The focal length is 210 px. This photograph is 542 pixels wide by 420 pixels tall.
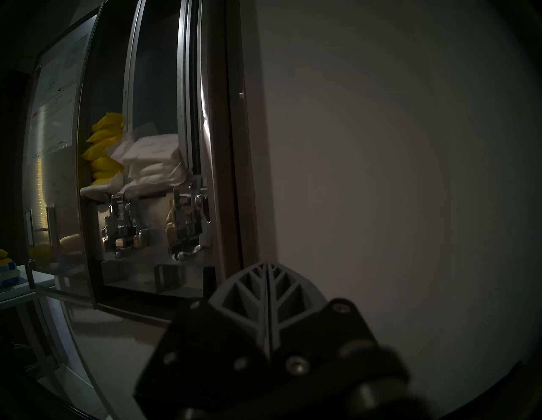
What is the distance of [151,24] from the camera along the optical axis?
31.3cm

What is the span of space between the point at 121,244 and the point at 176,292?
0.110 meters

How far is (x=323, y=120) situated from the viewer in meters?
0.254

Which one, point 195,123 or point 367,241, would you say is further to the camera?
point 195,123

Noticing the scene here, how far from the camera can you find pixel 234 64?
27.5 centimetres

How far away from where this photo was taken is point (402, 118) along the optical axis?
0.748 ft

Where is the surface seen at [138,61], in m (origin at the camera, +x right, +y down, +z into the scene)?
(-0.219, -0.249, 0.298)

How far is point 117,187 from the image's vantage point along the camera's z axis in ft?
0.972

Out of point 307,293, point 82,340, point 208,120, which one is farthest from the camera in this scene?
point 82,340

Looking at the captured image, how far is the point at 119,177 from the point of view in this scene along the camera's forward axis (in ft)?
0.986

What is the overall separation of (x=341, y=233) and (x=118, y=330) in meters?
0.489

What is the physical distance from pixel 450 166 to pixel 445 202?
0.044 meters

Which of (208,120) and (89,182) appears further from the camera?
(89,182)

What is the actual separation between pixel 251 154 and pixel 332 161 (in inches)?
4.21

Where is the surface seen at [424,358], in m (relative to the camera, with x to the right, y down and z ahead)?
(0.219, 0.210, 0.229)

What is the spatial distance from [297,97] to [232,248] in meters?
0.216

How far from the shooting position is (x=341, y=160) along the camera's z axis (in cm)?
25.1

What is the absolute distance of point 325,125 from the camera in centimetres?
25.4

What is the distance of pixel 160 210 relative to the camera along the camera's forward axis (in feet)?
0.926

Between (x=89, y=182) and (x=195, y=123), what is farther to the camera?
(x=89, y=182)

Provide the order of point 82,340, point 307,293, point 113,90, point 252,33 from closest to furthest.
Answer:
1. point 307,293
2. point 252,33
3. point 113,90
4. point 82,340

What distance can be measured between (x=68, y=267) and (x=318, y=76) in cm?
56.3

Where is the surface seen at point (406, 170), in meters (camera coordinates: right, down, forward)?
(0.166, -0.045, 0.230)
